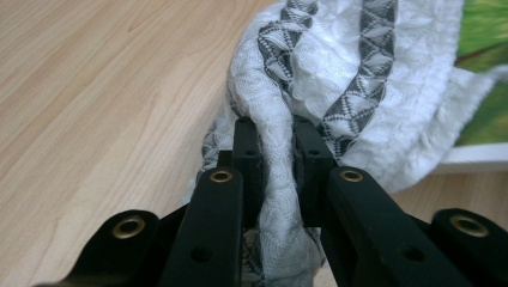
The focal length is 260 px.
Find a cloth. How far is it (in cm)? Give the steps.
Pixel: (334, 72)
Edges: (250, 22), (407, 187)
Apparent size = √((407 − 250)² + (187 − 22)²) = 228 px
Real size ≈ 11.0 cm
Distance from the camera = focal length × real size ÷ apparent size = 260 × 11.0 ÷ 228 = 12.5 cm
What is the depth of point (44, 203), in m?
0.179
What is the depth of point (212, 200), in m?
0.066
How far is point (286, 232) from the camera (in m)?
0.081
